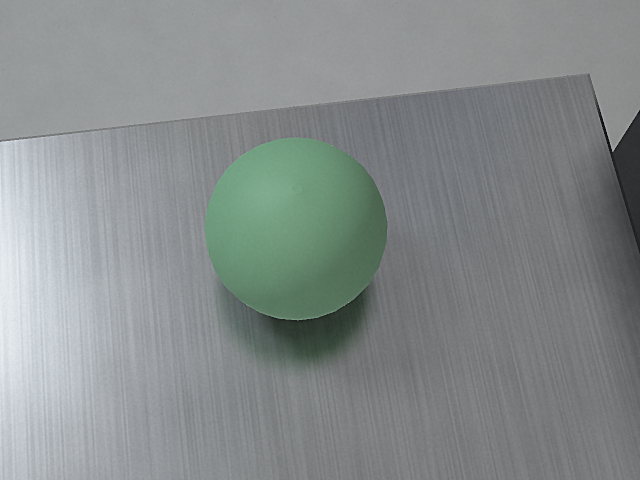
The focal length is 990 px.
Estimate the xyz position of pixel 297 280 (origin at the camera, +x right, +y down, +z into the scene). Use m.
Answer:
(-0.006, 0.012, 0.285)

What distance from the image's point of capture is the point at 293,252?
28.2 cm

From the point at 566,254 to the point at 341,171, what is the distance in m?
0.10

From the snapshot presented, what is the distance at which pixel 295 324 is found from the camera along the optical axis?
1.073 feet

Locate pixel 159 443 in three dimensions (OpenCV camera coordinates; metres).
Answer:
(-0.050, 0.064, 0.310)

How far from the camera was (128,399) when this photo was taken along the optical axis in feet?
1.03

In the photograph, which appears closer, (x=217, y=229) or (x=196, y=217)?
(x=217, y=229)

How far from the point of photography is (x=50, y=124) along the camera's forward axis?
4.527 ft

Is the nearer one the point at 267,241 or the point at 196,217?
the point at 267,241

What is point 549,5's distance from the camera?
1485mm

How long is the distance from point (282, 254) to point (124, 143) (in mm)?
98

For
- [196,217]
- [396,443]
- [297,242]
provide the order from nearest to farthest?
[297,242], [396,443], [196,217]

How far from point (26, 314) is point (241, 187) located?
9.1 centimetres

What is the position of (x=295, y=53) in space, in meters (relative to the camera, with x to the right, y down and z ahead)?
(-0.036, -0.270, 1.438)

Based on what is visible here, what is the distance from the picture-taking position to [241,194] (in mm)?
288

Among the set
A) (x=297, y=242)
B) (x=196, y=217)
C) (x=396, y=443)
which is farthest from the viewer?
(x=196, y=217)

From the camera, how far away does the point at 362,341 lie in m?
0.33

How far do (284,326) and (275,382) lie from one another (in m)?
0.02

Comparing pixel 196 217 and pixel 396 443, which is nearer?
pixel 396 443

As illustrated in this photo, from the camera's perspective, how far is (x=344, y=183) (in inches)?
11.37

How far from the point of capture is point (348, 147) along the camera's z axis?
0.35m

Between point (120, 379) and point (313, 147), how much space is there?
9.8 cm
